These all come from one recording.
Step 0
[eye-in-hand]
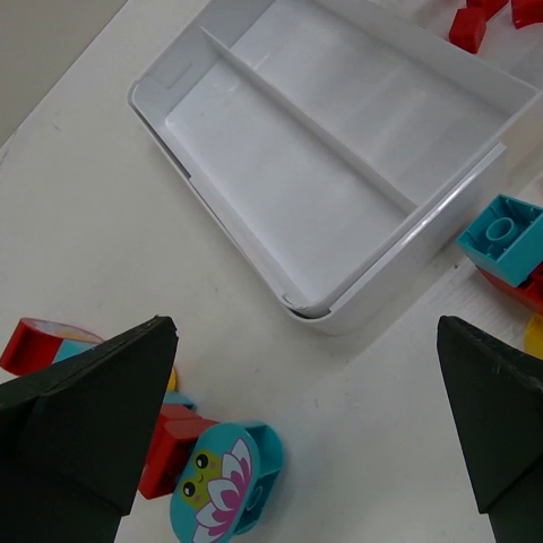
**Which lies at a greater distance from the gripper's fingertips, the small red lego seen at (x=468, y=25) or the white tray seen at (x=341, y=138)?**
small red lego

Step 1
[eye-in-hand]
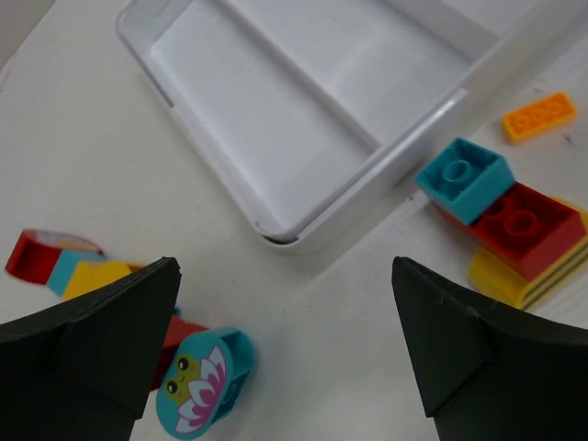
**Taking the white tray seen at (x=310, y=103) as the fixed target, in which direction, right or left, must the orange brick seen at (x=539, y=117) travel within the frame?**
left

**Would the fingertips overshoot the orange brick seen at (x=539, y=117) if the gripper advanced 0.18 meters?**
yes

